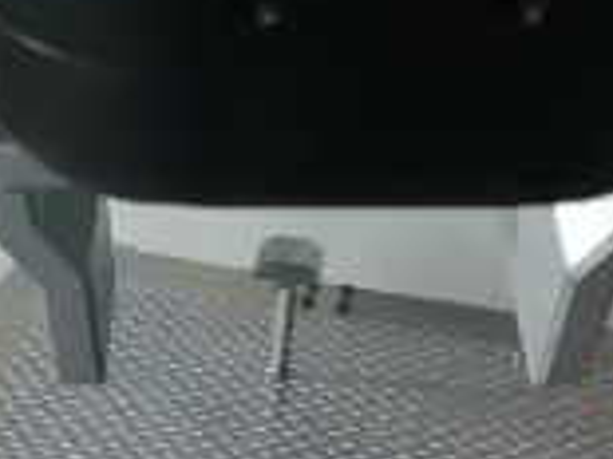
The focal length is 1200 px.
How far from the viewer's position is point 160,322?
934mm

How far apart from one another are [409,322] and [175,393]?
222 millimetres

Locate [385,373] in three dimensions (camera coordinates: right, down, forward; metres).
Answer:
(0.059, 0.108, 0.900)

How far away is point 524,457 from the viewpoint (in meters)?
0.82

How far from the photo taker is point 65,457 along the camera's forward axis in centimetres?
76.5

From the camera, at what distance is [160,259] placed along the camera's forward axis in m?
1.03

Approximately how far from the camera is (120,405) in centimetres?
82.5

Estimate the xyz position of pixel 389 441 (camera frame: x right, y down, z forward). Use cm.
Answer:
(5.7, 14.5, 82.1)

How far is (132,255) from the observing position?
1037 mm

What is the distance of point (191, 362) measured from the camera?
886 mm

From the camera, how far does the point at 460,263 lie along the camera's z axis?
1.49 meters

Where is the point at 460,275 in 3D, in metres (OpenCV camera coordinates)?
(0.190, 0.057, 1.499)

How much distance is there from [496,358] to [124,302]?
0.30 meters

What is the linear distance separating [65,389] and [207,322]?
146 mm

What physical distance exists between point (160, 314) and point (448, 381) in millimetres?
232

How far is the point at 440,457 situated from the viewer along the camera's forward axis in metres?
0.81
